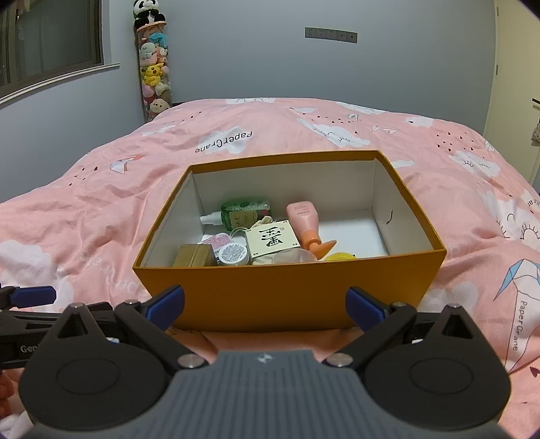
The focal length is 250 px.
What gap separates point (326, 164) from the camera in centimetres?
36.9

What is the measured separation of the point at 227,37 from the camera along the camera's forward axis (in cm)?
166.0

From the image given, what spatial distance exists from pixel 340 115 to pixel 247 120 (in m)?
0.496

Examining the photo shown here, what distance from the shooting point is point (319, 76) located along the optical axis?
70.51 inches

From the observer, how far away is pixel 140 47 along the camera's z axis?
61.34 inches

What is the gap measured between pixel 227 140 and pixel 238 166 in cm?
33.4

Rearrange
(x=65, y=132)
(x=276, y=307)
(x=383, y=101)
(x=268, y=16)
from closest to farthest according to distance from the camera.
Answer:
(x=276, y=307)
(x=65, y=132)
(x=268, y=16)
(x=383, y=101)

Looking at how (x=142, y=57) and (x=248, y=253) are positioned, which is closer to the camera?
(x=248, y=253)

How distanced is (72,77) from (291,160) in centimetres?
170.6

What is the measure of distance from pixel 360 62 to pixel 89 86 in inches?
81.98

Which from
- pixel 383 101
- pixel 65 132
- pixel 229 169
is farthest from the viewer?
pixel 383 101

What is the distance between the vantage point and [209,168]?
1.246 feet

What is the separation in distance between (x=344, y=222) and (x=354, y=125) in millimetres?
593

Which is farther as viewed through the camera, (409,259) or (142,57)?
(142,57)

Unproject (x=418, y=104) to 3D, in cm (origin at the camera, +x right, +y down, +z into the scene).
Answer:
(134.6, -109.0, 175.0)

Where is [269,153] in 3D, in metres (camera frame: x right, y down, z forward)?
(0.009, -0.175, 0.587)

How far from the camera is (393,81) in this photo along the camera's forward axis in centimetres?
169.0

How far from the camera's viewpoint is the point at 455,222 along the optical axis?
0.269m

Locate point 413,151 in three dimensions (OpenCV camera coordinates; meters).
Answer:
(0.491, -0.254, 0.714)

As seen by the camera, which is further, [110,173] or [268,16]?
[268,16]

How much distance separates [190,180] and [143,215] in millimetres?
116

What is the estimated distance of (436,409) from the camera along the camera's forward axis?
0.033 metres

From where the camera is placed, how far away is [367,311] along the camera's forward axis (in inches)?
3.83
